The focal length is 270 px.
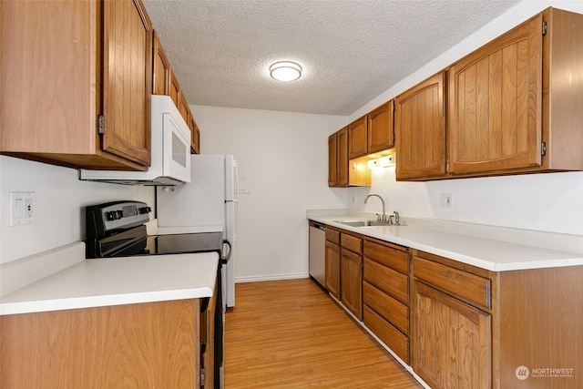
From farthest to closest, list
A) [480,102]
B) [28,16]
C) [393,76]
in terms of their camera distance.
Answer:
[393,76] > [480,102] > [28,16]

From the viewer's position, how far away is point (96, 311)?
2.81 feet

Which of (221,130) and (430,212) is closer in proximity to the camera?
(430,212)

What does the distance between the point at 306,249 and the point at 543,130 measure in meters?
2.94

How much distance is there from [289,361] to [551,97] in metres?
2.12

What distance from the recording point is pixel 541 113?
127 centimetres

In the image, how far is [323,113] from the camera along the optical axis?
3.81 meters

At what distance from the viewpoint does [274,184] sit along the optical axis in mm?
3721

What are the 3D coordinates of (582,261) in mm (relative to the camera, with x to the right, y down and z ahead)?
(1344, 311, 1266)

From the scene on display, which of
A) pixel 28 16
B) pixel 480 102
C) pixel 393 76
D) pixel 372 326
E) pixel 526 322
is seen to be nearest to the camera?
pixel 28 16

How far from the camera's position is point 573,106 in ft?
4.19

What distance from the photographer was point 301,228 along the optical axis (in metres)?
3.81

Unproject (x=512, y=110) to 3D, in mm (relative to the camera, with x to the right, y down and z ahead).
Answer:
(1117, -424, 1386)

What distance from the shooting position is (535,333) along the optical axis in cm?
125

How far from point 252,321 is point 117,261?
1.55 m

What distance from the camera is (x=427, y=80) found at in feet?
6.43

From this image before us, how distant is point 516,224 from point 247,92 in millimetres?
2658

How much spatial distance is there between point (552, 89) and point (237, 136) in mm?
3032

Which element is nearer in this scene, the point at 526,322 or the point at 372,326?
the point at 526,322

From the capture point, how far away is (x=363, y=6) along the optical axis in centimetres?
167

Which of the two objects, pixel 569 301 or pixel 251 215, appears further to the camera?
pixel 251 215

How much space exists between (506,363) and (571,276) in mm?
516

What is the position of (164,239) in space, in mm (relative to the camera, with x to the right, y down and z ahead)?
(-931, 327, 2008)
